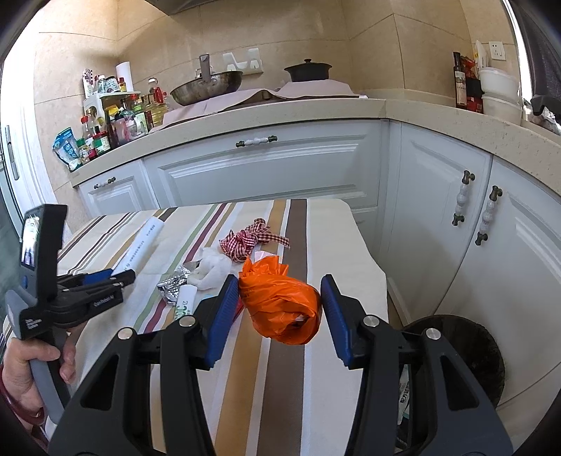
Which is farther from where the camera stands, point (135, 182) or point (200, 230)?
point (135, 182)

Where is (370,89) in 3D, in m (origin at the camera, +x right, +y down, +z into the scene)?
(0.420, -0.643, 0.801)

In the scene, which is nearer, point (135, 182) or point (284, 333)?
point (284, 333)

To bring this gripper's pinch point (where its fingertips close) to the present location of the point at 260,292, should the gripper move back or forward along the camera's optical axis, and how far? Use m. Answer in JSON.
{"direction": "back", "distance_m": 0.019}

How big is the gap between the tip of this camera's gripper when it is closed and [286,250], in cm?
14.8

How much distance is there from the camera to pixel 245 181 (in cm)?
65.4

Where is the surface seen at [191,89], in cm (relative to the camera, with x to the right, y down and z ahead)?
(-33.6, -51.6, 64.3)

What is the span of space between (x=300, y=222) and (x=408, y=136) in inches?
17.10

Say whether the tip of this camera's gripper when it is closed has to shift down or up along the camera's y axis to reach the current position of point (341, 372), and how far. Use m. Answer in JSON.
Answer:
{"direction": "down", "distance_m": 0.078}

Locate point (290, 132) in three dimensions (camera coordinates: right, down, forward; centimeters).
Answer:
(3.0, -26.9, 58.0)

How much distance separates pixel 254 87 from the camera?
3.121ft

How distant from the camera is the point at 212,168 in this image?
62.7 centimetres

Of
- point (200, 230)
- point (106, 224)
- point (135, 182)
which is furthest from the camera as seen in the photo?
point (135, 182)

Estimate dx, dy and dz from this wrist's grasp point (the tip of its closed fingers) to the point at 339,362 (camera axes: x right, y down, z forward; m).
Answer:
(0.046, 0.073, 0.015)

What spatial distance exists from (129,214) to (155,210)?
0.325 ft

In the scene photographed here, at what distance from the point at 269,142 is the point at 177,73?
0.840m

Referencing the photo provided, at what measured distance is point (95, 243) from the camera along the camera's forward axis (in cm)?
37.1

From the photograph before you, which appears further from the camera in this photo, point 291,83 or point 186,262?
point 291,83

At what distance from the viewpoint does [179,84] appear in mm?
899

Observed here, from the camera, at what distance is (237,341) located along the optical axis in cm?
17.3

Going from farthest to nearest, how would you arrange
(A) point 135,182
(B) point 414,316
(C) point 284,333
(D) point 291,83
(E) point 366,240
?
(E) point 366,240 > (D) point 291,83 > (A) point 135,182 > (B) point 414,316 > (C) point 284,333

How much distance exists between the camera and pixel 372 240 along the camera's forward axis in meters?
0.807

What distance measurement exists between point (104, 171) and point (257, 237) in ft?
2.335

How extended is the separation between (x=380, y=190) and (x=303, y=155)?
0.302 m

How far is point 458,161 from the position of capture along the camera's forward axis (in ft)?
1.041

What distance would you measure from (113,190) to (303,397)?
2.806 feet

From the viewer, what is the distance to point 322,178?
662mm
